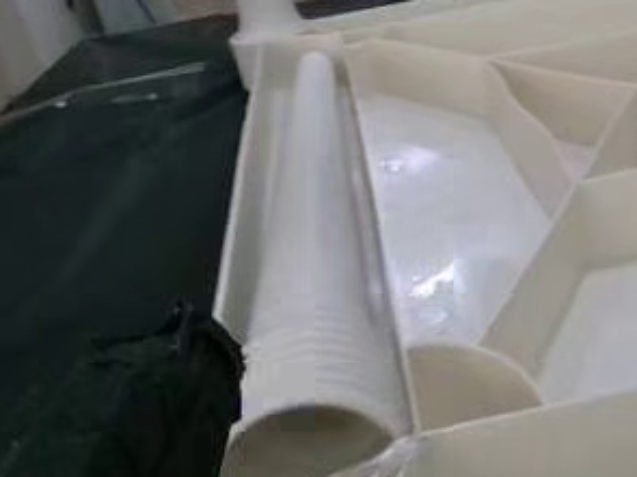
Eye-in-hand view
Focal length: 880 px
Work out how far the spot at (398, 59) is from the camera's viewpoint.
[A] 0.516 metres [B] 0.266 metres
A
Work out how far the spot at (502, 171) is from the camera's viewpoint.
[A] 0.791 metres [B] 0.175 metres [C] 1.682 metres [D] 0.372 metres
D
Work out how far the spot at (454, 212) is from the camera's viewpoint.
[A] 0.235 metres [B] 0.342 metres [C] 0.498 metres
B
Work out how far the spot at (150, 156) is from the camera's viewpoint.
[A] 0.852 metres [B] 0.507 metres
B
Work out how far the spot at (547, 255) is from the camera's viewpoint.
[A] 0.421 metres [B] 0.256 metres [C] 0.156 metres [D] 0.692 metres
B
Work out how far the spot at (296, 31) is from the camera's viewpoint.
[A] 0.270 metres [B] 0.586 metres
B
